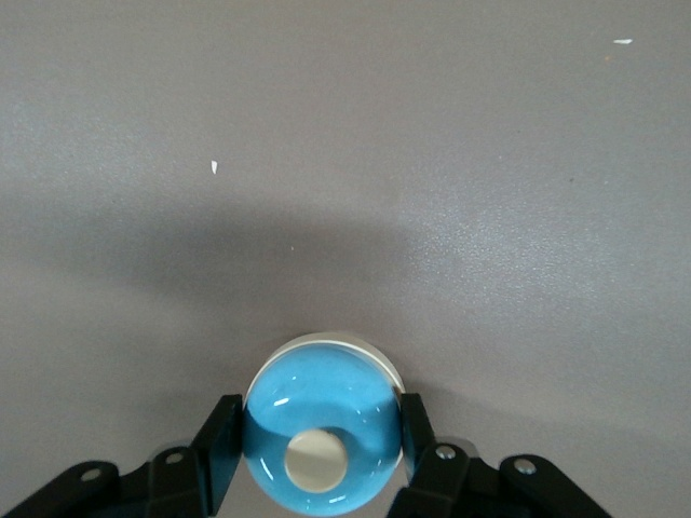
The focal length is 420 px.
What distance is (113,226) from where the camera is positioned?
0.17 m

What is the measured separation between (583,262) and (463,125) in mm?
71

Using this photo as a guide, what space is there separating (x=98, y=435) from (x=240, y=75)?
0.523ft

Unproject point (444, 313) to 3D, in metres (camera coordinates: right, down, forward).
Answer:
(0.038, 0.021, 0.165)

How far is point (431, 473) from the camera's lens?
0.10m

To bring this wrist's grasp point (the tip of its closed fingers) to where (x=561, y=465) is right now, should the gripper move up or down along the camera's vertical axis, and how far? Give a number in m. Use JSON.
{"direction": "down", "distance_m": 0.022}

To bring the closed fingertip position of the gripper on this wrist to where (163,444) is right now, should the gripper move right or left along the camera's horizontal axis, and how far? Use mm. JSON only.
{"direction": "left", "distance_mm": 66}

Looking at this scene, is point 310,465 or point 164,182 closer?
point 310,465

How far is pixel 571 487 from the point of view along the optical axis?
0.318 feet

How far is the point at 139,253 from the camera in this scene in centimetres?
17.0

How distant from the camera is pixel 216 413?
140 millimetres

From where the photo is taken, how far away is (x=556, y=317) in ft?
0.53

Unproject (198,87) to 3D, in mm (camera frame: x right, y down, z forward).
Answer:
(-60, -69, 167)

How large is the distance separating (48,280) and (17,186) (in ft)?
0.13

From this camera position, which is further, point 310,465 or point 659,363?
point 659,363

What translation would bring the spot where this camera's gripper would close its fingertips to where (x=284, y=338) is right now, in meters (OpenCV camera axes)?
(-0.015, -0.029, 0.004)

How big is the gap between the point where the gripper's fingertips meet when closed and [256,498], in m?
0.05

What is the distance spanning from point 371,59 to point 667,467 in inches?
7.77

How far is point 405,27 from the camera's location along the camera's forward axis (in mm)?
162

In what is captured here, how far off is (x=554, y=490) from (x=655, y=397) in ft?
0.32

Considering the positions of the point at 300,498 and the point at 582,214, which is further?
the point at 582,214

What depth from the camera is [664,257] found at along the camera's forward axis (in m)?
0.16

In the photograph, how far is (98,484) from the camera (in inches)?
3.95

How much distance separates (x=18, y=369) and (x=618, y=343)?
0.24 metres

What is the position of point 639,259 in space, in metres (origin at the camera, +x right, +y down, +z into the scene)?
(0.113, 0.000, 0.160)
